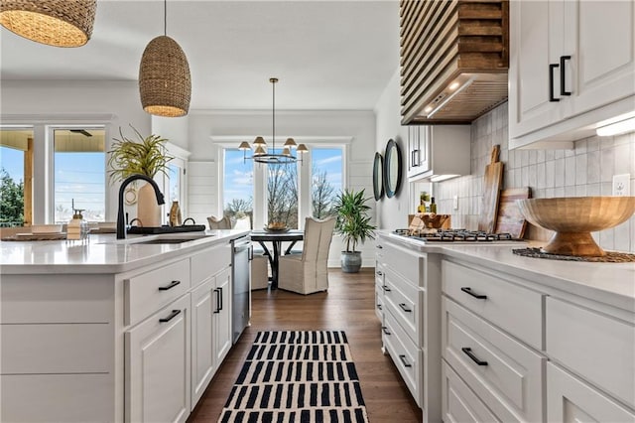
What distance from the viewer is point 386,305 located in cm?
266

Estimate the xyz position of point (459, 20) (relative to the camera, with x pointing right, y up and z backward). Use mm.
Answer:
(675, 905, -1744)

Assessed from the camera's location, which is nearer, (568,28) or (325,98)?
(568,28)

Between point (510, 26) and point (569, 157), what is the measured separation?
2.18 feet

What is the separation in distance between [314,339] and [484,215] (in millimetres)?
1633

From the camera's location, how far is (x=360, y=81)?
5.33m

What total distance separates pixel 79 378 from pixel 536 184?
2162 millimetres

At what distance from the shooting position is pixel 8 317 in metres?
1.04

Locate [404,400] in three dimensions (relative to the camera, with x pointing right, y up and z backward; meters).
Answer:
(0.48, -1.05, -2.04)

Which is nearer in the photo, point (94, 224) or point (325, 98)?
point (94, 224)

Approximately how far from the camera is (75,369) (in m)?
1.07

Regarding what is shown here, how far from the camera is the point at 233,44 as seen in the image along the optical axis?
4.15 m

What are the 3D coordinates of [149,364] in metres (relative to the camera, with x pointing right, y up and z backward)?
(-0.58, -0.53, -1.28)

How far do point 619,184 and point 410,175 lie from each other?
7.01ft

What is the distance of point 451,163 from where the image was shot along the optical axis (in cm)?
281

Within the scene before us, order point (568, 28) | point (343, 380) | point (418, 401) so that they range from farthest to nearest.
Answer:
point (343, 380) > point (418, 401) > point (568, 28)

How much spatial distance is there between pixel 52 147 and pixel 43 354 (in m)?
5.75

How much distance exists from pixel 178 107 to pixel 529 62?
1965 mm

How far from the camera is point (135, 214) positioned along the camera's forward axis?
5.51 meters

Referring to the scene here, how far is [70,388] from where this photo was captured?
107cm

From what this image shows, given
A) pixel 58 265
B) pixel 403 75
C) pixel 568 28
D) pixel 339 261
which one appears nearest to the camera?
pixel 58 265

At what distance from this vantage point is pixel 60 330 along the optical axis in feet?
3.49

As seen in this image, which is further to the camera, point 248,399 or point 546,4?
point 248,399
